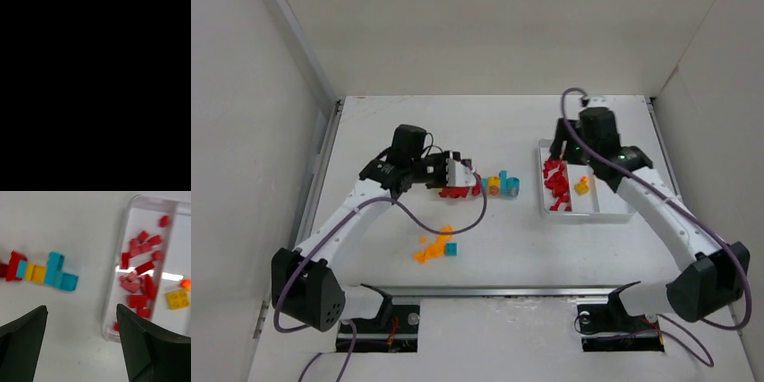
Input: In this picture, how far from the camera is the yellow block at pixel (177,299)? I need it in centimeters.
Output: Roughly 29.1 cm
Input: Distance from camera: which is greater, point (142,203) or point (18,324)?
Output: Point (142,203)
Input: how far away is the orange chip at pixel (188,284) from the camera in this shot
I need it in centimeters.
Output: Roughly 29.4 cm
Input: What's the depth to point (20,229)? I need it in centimeters.
Output: Roughly 34.0 cm
Input: What's the length of the vector from the yellow block at pixel (177,299) to the orange chip at pixel (188,284)? I need it in centimeters.
Output: Roughly 3.4 cm
Input: What's the z-distance of point (125,261) from the camera? I need it in centimeters.
Output: Roughly 30.3 cm
Input: what depth is point (147,299) at
I need it in centimeters.
Output: Roughly 28.8 cm
Input: Guess how far point (30,213) is from the lens. I need it in centimeters.
Output: Roughly 33.8 cm
